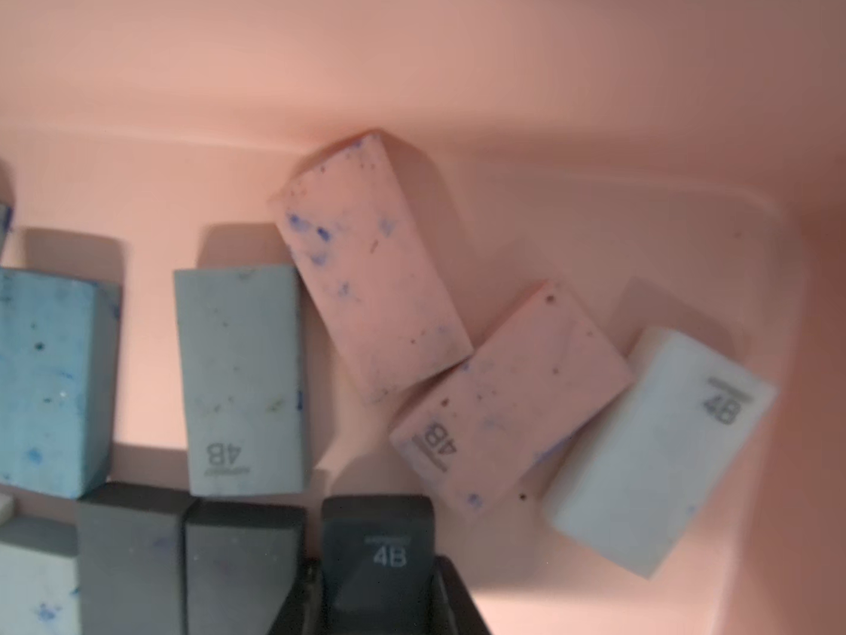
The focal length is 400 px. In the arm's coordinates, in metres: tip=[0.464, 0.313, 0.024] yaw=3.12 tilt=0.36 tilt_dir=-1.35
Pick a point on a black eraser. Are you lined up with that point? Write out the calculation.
Black eraser: at (378, 544)
Going straight down, the gripper lands at: (368, 572)
Gap right in the image ≈ 0.004 m
Gap up in the image ≈ 0.013 m
Image right, in the arm's axes = (cos(yaw), sin(yaw)) = (cos(3.12), sin(3.12)) = (-1.000, 0.022)
Image up, in the arm's axes = (-sin(yaw), cos(yaw)) = (-0.022, -1.000)
Move = gap right · image right + gap up · image up = 0.004 · (-1.000, 0.022) + 0.013 · (-0.022, -1.000) = (-0.004, -0.013) m
New position = tip + move = (0.464, 0.313) + (-0.004, -0.013) = (0.460, 0.300) m
Length of the move = √((-0.004)² + (-0.013)²) = 0.014 m
Lined up (within 0.02 m)? 0.014 < 0.02, so yes
